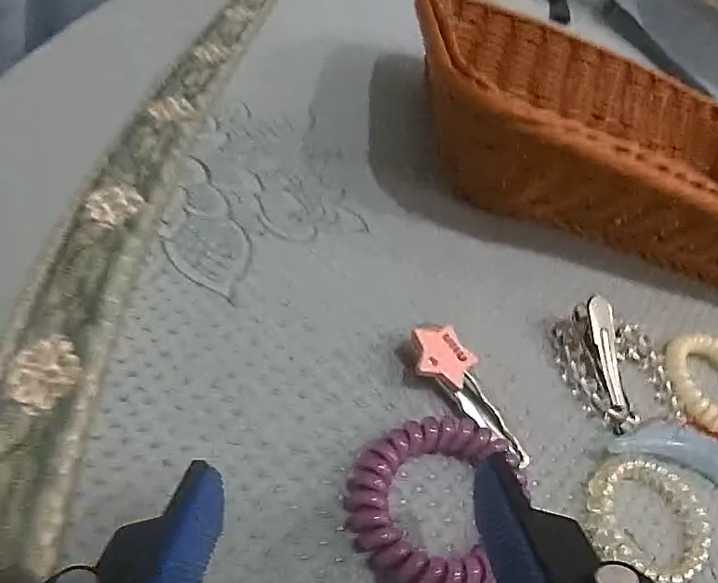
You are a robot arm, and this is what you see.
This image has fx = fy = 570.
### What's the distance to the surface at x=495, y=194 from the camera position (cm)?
25.4

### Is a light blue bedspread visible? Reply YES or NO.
YES

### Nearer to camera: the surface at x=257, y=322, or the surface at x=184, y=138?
surface at x=257, y=322

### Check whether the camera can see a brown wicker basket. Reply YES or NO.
YES

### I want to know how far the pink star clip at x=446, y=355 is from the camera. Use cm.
18.0

